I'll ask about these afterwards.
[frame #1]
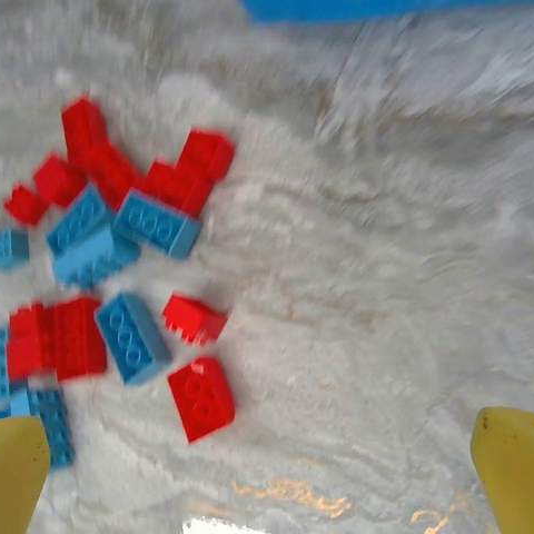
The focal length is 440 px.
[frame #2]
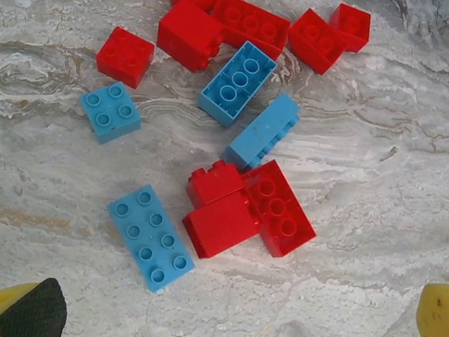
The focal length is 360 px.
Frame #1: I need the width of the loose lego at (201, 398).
36 millimeters
